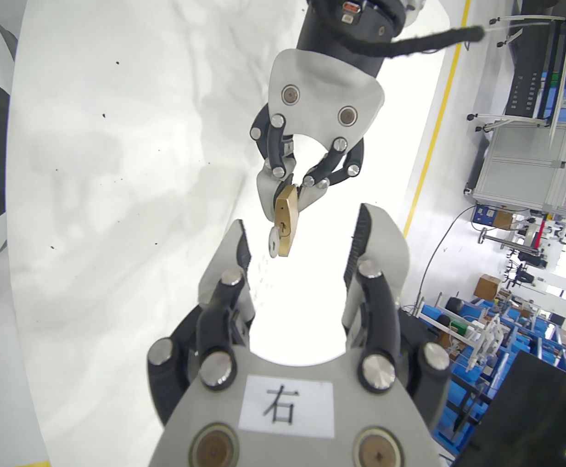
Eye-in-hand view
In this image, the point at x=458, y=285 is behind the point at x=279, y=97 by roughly three hundred sixty-seven centimetres.
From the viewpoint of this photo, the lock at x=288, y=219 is fifteen centimetres away.
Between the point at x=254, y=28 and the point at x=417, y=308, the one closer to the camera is the point at x=254, y=28.
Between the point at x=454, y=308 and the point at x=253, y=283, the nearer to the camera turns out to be the point at x=253, y=283.
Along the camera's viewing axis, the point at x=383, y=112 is thirty-seven centimetres out.
